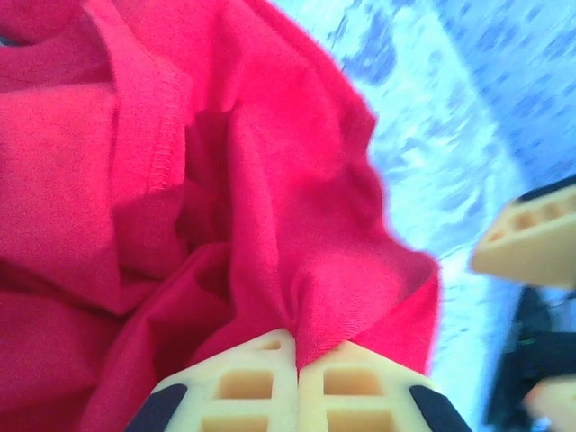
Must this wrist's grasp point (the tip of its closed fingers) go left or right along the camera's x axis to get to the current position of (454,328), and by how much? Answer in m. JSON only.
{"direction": "right", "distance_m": 0.150}

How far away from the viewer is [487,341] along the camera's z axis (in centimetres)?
35.6

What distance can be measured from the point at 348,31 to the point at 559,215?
266 millimetres

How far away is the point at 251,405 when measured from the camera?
0.059m

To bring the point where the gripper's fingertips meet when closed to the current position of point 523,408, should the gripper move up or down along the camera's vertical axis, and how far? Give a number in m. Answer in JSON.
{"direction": "down", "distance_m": 0.159}

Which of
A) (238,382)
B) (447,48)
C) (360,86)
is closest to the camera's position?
(238,382)

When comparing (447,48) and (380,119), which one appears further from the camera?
(447,48)

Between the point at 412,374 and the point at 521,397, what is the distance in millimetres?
390

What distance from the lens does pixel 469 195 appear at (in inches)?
15.96

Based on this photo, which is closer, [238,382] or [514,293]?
[238,382]

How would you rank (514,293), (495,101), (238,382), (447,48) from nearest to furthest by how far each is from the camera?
1. (238,382)
2. (514,293)
3. (447,48)
4. (495,101)

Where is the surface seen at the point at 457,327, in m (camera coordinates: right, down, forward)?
(0.156, 0.105, 0.331)

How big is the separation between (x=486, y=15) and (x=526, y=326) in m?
0.422

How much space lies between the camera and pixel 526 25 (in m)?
0.478

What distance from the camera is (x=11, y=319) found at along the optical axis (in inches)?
4.60

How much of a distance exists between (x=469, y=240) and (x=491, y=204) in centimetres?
8.7

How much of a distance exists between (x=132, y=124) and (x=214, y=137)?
0.157 ft

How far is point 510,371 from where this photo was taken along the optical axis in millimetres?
359

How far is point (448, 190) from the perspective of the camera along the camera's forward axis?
1.249 feet

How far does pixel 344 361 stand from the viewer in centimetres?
7.2

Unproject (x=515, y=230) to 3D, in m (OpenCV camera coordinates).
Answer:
(0.104, 0.007, 0.164)

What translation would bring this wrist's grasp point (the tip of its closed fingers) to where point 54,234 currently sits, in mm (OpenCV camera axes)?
(-74, -30, 14)

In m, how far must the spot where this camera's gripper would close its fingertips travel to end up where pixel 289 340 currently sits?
0.013

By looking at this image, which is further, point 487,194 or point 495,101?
point 495,101

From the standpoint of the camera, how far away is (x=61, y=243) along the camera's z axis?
0.108 metres

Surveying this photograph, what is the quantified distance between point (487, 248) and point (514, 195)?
0.390 meters

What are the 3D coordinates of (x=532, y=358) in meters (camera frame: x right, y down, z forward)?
(0.245, 0.145, 0.357)
